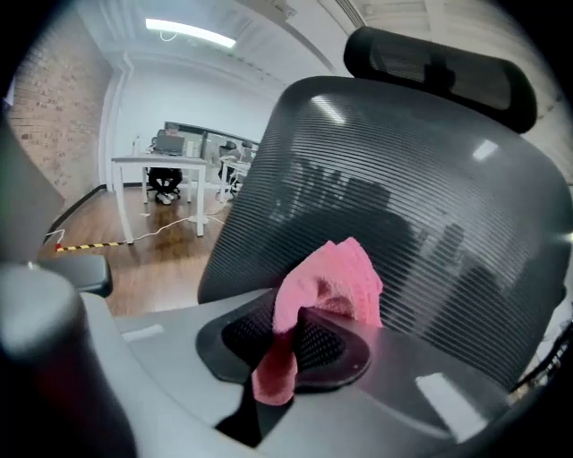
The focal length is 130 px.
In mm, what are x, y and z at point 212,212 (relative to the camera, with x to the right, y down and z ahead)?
(-1090, -192, 1842)

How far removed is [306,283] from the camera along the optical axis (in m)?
0.092

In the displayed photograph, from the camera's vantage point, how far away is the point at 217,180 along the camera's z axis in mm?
3170

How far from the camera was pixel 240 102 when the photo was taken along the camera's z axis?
2.408 metres

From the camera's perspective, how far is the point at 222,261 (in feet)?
0.513

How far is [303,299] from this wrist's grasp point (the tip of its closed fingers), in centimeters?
2.6

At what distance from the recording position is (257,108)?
8.928 ft

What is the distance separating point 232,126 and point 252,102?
790 millimetres

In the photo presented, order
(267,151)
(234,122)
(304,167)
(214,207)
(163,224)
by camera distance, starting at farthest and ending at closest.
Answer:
(234,122)
(214,207)
(163,224)
(267,151)
(304,167)

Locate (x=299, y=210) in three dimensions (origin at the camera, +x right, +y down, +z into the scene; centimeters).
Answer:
(1.2, -1.4, 12.7)

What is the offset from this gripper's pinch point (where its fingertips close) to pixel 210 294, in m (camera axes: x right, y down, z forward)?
(-0.096, 0.041, 0.052)

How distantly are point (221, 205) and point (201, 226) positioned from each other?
3.375ft

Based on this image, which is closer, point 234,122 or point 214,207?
point 214,207

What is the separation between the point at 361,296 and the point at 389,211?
0.065 m

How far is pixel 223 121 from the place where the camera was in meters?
2.451

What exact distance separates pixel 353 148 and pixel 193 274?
1.153m

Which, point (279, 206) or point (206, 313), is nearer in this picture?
point (206, 313)

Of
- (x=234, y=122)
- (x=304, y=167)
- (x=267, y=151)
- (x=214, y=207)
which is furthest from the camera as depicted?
(x=234, y=122)

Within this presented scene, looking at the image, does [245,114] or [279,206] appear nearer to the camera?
[279,206]

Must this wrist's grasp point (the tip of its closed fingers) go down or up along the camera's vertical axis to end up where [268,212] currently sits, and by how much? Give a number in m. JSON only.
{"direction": "up", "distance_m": 0.067}

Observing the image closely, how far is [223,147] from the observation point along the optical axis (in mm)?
2326

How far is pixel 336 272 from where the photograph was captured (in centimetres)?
9.0

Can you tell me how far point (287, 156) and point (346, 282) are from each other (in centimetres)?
13.9

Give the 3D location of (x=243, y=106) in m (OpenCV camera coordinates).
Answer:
(-1.014, -2.829, 2.509)

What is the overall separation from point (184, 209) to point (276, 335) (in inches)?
85.59

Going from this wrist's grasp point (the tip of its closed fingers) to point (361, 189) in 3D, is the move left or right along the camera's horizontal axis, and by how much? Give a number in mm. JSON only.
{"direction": "right", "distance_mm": 67}

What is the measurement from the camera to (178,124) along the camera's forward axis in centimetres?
192.1
